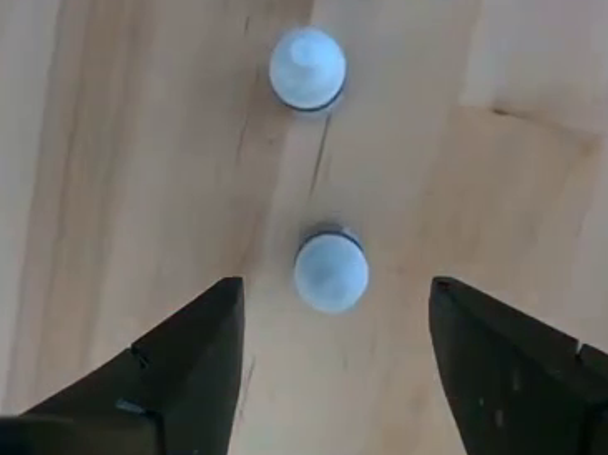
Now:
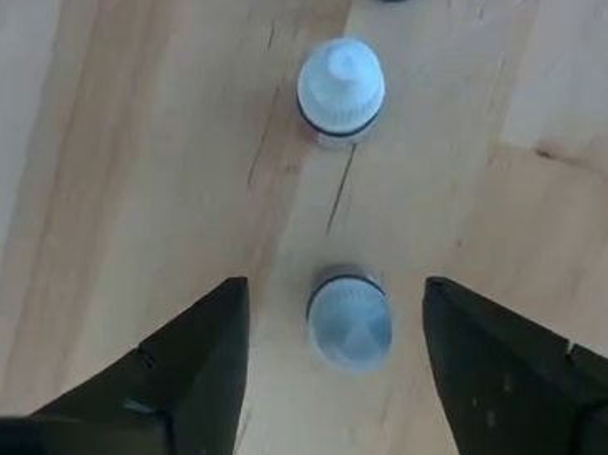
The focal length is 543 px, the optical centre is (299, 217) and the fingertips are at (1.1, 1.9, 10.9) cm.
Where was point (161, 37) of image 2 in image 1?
[148, 32]
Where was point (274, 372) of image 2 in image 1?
[268, 322]
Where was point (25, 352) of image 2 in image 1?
[55, 327]
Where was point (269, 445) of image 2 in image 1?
[270, 385]
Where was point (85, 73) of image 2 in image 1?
[83, 71]
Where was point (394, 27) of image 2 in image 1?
[358, 5]
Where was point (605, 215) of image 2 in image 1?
[557, 161]
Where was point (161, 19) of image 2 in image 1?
[146, 15]
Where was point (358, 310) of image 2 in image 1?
[338, 260]
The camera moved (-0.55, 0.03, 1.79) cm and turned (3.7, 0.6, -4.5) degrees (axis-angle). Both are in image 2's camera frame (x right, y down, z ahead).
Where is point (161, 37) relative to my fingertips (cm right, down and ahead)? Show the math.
In image 1: (148, 32)
Lens distortion: small
Without the rotation = (148, 32) rotated by (-3.7, -0.6, 4.5) degrees = (158, 59)
Shift in y = 59 − 37 = 22 px
Pixels from centre = 59 − 217 = -158 px
Depth = (focal length × move down − pixels from centre × move ahead) ÷ shift = (543 × 0.03 − (-158) × 1.79) ÷ 22 = (16.29 − (-282.82)) ÷ 22 = 299.11 ÷ 22 = 13.6 cm
Right of the camera = (x − centre x) × depth ÷ focal length = (161 − 299) × 13.6 ÷ 543 = -3.5 cm
Down from the camera = (y − centre y) × depth ÷ focal length = (37 − 217) × 13.6 ÷ 543 = -4.5 cm
Offset = (right, down, depth) − fingertips = (-3.5, -4.5, 13.6) − (1.1, 1.9, 10.9) = (-4.6, -6.4, 2.7) cm
Would closing now pinch that exact spot? no
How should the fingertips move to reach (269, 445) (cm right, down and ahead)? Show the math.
In image 1: (270, 385)
Lens distortion: small, but the parallax is too slight for a reliable depth
Estimated depth ≈ 14.1 cm
Right of the camera = (x − centre x) × depth ÷ focal length = (269 − 299) × 14.1 ÷ 543 = -0.8 cm
Down from the camera = (y − centre y) × depth ÷ focal length = (445 − 217) × 14.1 ÷ 543 = 5.9 cm
Offset = (right, down, depth) − fingertips = (-0.8, 5.9, 14.1) − (1.1, 1.9, 10.9) = (-1.9, 4.0, 3.2) cm
Would closing now pinch that exact spot? no
